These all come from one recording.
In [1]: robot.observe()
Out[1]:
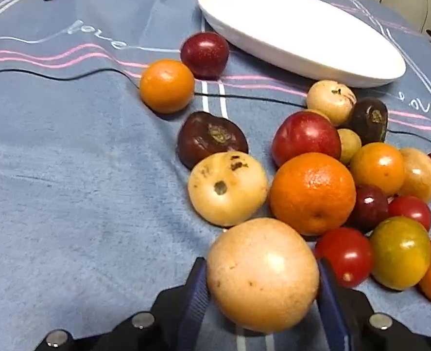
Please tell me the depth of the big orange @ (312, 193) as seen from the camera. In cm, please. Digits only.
13.4
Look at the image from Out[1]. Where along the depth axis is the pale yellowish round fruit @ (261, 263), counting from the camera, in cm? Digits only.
9.9
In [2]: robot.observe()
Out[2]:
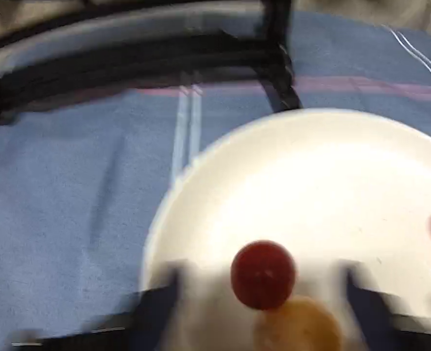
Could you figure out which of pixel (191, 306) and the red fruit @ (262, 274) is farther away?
pixel (191, 306)
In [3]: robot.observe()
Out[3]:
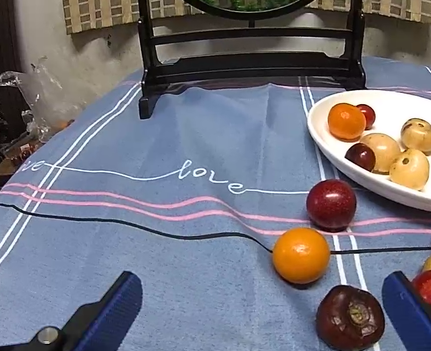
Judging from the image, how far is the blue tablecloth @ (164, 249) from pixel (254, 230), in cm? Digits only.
7.1
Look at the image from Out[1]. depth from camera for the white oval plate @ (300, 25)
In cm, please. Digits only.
35.7
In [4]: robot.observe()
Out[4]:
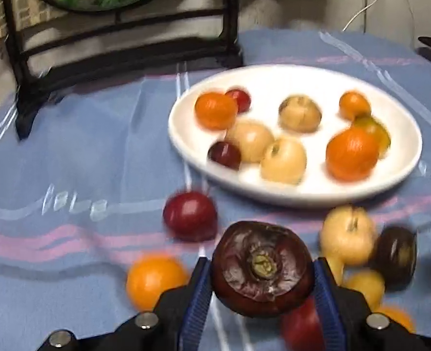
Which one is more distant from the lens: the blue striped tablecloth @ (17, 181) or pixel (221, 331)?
blue striped tablecloth @ (17, 181)
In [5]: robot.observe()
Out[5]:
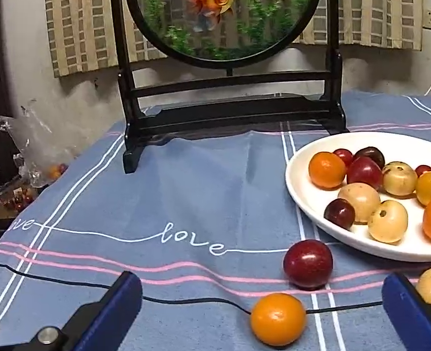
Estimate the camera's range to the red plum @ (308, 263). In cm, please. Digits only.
20.9
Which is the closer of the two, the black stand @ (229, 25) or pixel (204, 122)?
black stand @ (229, 25)
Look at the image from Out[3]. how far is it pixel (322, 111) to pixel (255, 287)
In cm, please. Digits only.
24.0
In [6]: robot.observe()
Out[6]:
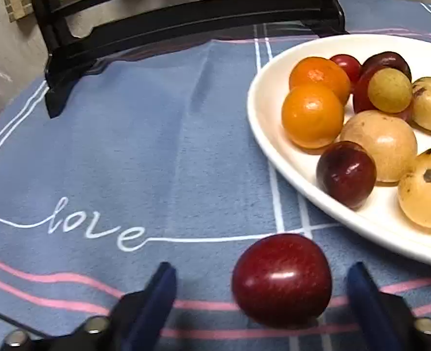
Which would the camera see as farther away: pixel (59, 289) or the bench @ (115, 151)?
bench @ (115, 151)
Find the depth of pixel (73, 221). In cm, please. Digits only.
16.1
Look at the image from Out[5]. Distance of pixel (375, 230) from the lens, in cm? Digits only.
22.8
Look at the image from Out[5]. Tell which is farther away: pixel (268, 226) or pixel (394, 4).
pixel (394, 4)
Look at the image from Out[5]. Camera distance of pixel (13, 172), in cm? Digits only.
113.9
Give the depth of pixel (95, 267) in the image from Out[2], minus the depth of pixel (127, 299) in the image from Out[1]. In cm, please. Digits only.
4.6
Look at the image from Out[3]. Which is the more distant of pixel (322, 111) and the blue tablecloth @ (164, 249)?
pixel (322, 111)
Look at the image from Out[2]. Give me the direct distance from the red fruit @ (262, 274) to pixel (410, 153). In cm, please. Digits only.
16.7
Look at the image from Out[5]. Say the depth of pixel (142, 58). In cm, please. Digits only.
108.5
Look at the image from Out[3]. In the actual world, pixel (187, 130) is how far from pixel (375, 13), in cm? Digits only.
86.0
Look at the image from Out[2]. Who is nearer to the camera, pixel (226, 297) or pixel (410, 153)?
pixel (226, 297)
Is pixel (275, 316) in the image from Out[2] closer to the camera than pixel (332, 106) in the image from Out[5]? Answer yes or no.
Yes.
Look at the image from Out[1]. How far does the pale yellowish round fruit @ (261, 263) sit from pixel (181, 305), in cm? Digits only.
3.2
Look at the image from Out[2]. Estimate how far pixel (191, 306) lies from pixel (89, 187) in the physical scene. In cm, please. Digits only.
11.6
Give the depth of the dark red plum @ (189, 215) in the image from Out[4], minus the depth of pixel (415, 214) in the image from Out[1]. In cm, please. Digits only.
4.7
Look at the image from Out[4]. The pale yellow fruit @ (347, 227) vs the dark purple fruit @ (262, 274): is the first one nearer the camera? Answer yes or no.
No.
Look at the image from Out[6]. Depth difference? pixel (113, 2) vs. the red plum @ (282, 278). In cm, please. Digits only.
78.6
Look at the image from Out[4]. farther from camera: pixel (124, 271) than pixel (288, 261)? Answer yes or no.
Yes.
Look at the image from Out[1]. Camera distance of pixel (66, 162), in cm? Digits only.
16.0
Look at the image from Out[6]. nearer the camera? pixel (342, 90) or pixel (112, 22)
pixel (342, 90)
